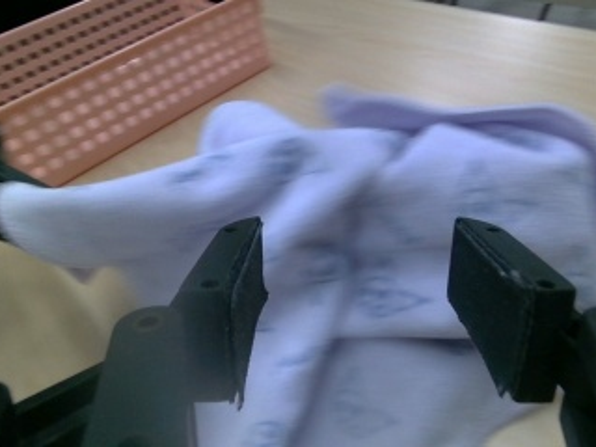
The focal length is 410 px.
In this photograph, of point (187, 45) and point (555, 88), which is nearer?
point (555, 88)

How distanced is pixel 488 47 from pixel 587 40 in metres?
0.087

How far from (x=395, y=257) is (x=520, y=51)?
0.968 ft

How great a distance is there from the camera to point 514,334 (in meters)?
0.071

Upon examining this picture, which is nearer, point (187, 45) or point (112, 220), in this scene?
point (112, 220)

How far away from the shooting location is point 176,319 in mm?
67

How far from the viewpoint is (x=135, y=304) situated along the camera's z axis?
0.879ft

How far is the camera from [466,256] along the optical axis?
0.297ft

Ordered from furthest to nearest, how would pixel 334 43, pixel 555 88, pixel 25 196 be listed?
pixel 334 43
pixel 555 88
pixel 25 196

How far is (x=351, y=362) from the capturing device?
20.7cm

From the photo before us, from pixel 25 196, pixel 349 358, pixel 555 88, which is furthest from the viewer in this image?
pixel 555 88

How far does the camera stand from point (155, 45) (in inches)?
14.56

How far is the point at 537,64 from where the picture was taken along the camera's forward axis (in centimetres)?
35.1

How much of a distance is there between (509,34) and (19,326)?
0.492m

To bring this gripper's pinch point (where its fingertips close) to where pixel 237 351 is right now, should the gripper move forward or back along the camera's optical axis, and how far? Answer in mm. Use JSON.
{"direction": "back", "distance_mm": 37}

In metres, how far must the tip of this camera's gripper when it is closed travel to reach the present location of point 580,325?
0.057

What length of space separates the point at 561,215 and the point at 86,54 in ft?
1.799

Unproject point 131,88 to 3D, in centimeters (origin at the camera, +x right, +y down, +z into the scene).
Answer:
(-15.1, -12.3, 37.6)

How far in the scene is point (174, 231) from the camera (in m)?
0.183

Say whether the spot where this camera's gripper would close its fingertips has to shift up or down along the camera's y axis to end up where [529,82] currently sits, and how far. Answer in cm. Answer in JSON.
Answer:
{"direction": "up", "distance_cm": 12.8}

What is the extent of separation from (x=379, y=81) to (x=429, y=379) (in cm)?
29.0

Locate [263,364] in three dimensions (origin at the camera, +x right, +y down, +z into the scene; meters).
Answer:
(-0.016, 0.069, 0.199)

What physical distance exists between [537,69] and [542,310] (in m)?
0.360

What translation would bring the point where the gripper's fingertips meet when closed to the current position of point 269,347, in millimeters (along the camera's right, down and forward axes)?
(-29, 55, 90)

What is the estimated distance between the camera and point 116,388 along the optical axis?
53 millimetres

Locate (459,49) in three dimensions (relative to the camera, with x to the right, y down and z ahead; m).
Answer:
(0.163, -0.176, 0.398)

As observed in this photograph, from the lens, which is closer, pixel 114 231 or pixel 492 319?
pixel 492 319
